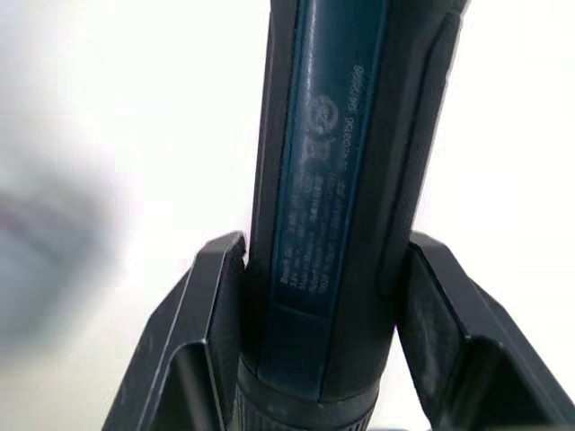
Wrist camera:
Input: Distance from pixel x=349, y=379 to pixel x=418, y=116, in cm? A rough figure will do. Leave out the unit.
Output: 6
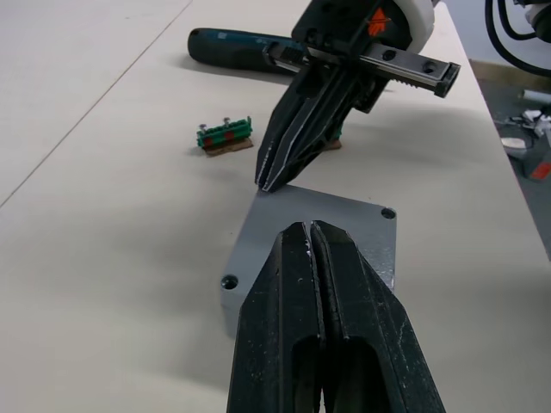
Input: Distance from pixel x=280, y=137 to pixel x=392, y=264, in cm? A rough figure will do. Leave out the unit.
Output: 9
